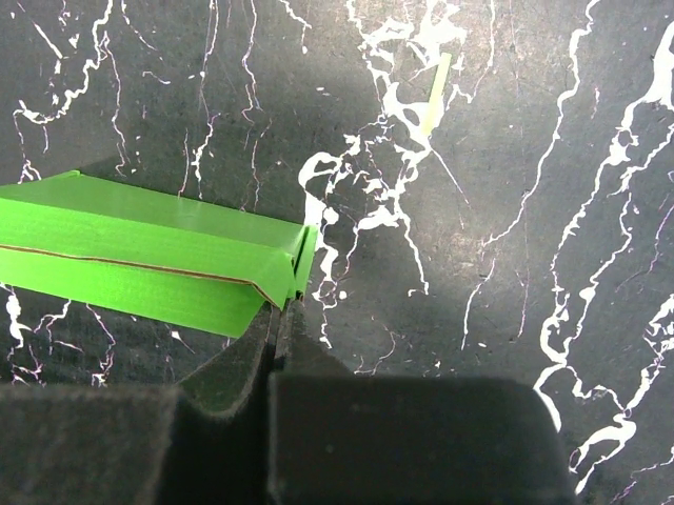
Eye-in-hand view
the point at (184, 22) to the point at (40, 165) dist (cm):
10.4
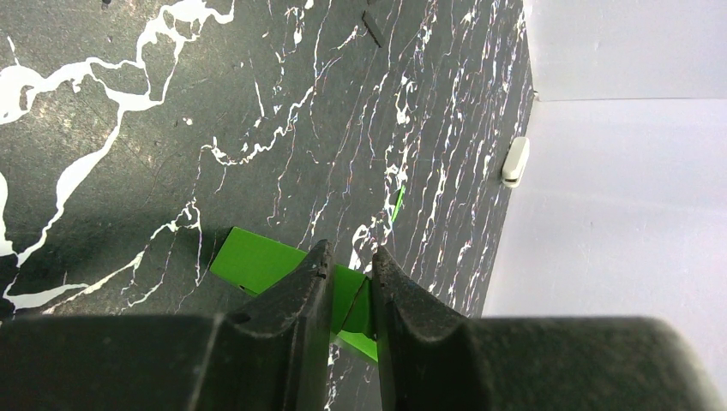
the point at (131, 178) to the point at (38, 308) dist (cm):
5.3
